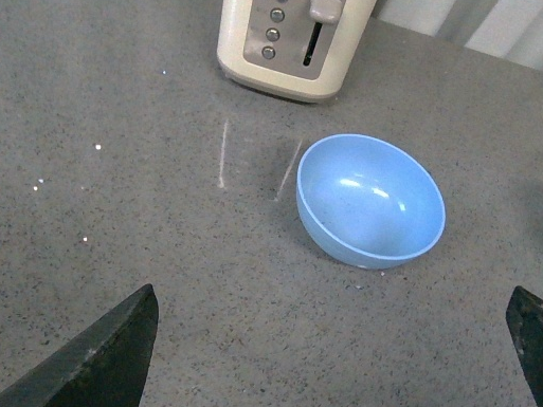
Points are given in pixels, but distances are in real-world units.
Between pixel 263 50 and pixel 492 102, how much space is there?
0.385 metres

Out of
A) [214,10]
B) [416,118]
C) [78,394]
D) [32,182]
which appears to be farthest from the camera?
[214,10]

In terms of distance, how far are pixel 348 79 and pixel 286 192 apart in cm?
23.8

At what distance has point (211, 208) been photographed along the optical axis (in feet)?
1.266

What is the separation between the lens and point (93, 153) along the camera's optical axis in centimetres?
40.0

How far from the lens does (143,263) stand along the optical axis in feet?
1.107

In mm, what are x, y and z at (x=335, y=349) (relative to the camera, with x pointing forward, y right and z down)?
(323, 49, 113)

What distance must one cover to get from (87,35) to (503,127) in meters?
0.560

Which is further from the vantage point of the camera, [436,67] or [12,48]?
[436,67]

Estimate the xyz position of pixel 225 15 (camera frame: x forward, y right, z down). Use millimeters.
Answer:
(447, -47, -197)

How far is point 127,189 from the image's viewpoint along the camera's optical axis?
38.1 centimetres

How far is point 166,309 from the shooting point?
317mm

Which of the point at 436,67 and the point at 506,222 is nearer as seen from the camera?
the point at 506,222

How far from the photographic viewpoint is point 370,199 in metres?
0.421

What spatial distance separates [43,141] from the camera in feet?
1.304

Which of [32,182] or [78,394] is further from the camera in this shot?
[32,182]

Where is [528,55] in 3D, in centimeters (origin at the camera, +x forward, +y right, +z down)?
(71.4, 44.6, -25.7)

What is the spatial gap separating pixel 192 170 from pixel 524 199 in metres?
0.384

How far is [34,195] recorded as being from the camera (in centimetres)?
35.9

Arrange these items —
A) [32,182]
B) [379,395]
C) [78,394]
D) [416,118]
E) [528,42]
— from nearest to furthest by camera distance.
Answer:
[78,394], [379,395], [32,182], [416,118], [528,42]

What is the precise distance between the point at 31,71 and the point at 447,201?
46.7 cm

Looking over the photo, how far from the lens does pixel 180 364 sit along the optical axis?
29.4 cm

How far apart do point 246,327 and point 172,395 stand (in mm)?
71
